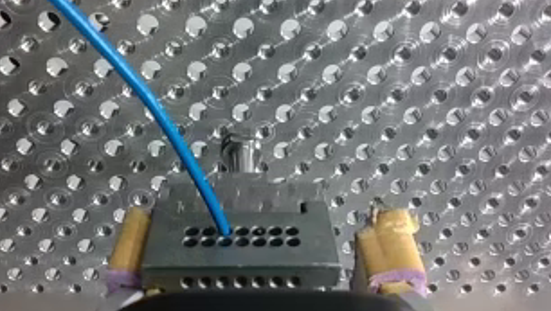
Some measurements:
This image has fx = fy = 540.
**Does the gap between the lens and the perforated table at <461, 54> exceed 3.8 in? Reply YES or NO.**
YES

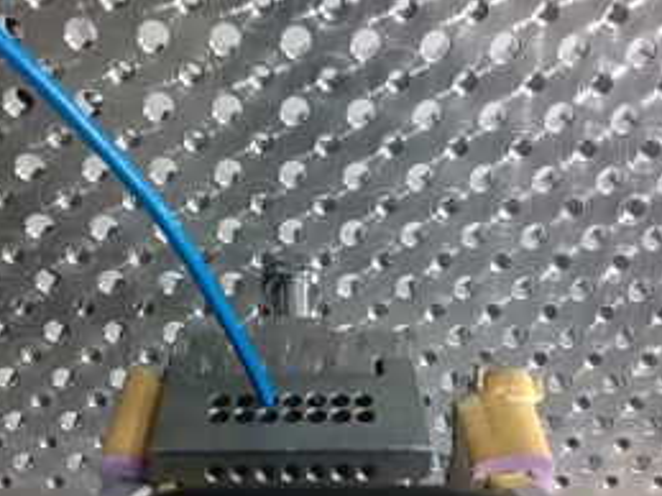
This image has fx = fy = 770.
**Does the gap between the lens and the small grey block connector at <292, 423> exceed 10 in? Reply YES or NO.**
NO

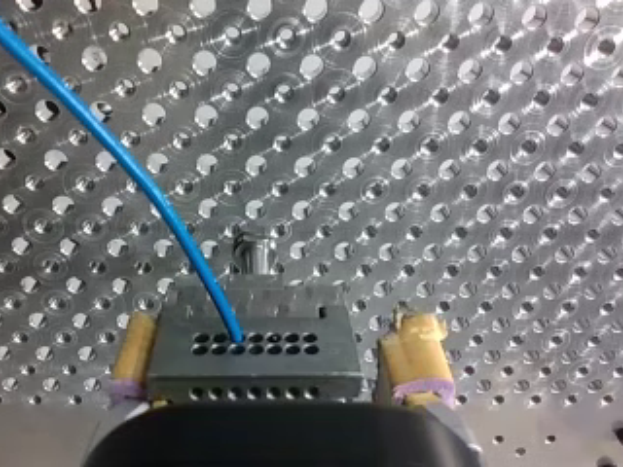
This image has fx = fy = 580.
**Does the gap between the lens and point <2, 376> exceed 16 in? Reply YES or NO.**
NO

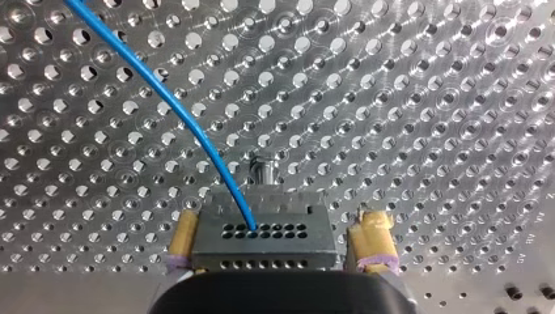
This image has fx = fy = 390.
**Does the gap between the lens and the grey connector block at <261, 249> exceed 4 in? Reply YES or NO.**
YES

